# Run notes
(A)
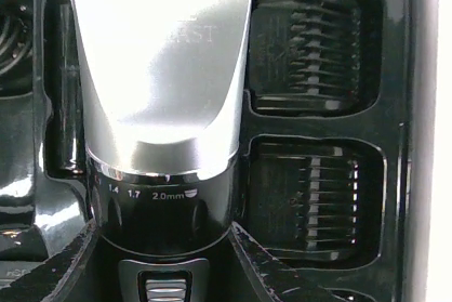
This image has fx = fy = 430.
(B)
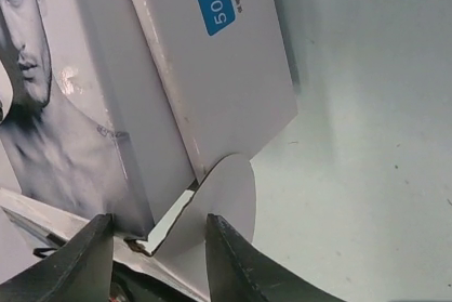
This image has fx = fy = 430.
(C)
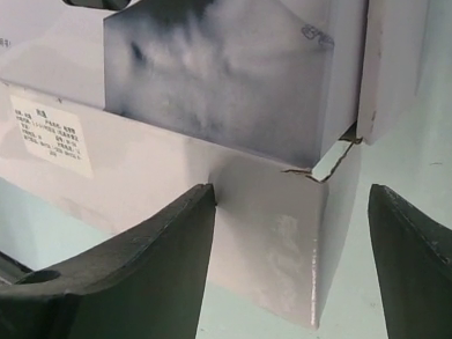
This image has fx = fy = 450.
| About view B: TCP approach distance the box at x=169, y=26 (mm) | 26 |
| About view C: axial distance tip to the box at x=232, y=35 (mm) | 24 |
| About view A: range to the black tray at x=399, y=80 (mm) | 163 |
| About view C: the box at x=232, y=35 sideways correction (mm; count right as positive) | -16 |
